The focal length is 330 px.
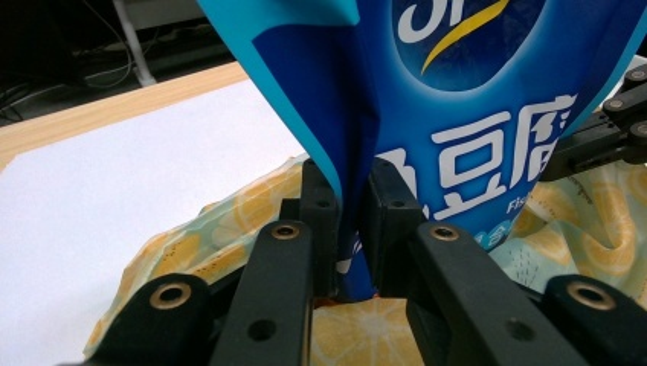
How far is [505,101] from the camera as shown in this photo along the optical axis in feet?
0.39

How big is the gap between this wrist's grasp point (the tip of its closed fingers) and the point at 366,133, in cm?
3.4

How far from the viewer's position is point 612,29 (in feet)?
0.39

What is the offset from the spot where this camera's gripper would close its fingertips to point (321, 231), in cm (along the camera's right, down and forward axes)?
(-1.0, 0.4, -3.3)

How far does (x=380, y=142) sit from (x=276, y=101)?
0.03 metres

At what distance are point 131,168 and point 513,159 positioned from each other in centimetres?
31.8

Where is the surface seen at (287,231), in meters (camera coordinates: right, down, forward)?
(-0.008, 0.011, 0.075)

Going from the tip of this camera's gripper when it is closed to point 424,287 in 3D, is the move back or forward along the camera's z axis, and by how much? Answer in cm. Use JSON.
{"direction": "back", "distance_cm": 4.1}

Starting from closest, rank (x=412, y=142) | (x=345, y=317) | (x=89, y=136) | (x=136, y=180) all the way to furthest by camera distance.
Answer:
(x=412, y=142) < (x=345, y=317) < (x=136, y=180) < (x=89, y=136)

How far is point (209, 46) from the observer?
1.90m

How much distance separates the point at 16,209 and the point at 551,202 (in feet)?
1.34

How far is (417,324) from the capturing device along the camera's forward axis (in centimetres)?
7.4

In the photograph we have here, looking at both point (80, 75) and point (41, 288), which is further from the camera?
point (80, 75)

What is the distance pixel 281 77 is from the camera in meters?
0.07

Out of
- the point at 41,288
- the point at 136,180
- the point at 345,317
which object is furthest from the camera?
the point at 136,180

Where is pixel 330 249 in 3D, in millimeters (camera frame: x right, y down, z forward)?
(2, 16, 80)

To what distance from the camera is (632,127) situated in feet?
0.50

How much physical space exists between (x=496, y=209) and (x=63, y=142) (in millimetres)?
399

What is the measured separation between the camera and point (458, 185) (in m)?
0.12

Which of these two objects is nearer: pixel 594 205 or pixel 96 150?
pixel 594 205

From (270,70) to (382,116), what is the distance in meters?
0.03

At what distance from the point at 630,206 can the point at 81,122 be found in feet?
1.66

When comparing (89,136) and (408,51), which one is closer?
(408,51)

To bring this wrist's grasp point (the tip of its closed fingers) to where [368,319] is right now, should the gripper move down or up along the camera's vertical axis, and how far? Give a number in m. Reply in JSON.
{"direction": "down", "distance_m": 0.044}

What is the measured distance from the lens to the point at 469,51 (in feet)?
0.32

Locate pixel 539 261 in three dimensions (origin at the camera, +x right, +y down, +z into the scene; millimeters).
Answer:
(98, 35, 149)

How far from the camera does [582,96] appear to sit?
0.13 metres
